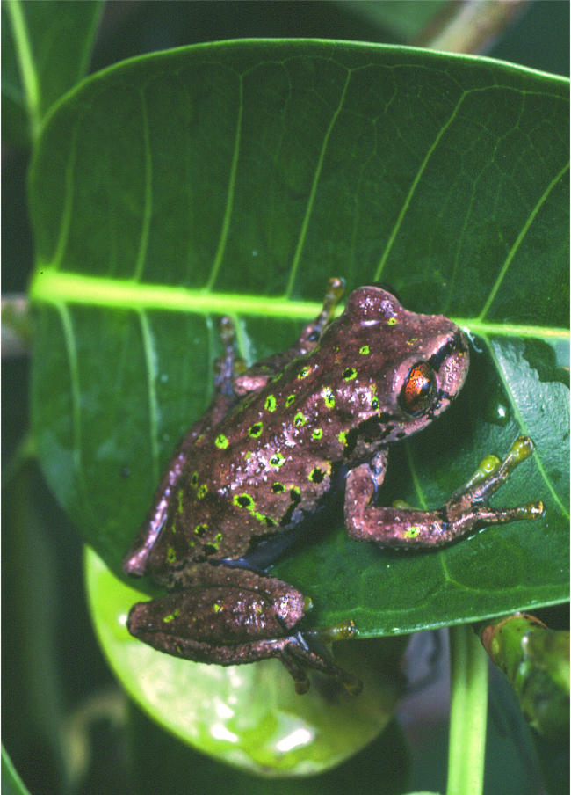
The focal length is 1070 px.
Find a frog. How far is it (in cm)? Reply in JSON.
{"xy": [295, 474], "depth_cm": 7.8}
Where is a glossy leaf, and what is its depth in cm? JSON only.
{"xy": [246, 696], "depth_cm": 8.2}
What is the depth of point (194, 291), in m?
0.08
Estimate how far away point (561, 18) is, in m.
0.10
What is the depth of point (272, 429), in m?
0.08
